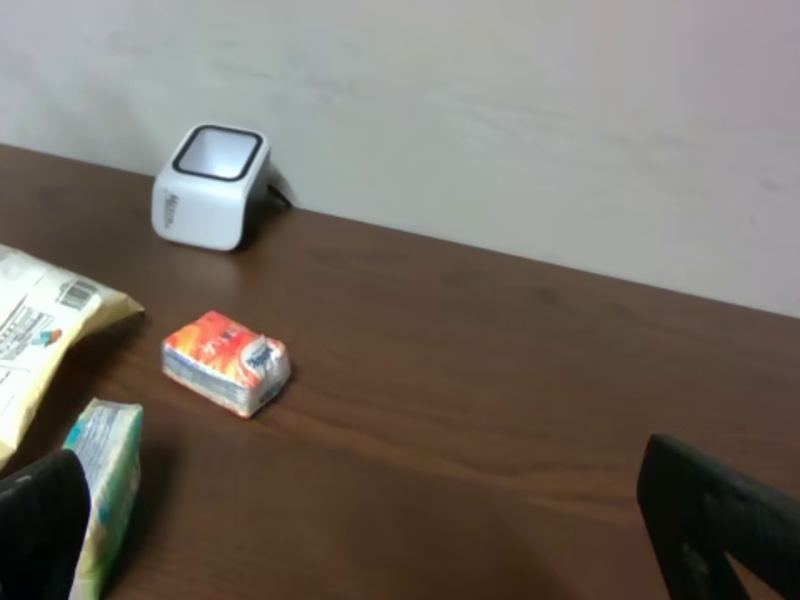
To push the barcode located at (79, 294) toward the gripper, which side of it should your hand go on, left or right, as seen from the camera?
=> left
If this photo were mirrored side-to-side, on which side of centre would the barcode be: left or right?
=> right
